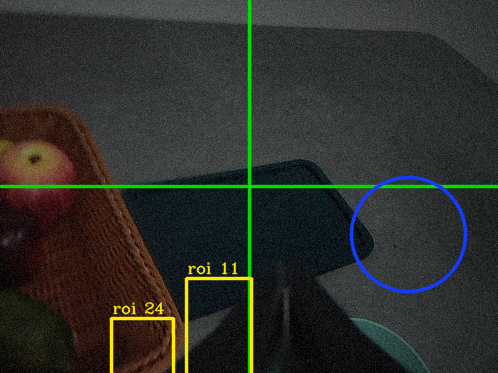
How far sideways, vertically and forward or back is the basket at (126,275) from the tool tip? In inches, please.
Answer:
left: 5, down: 6, forward: 9
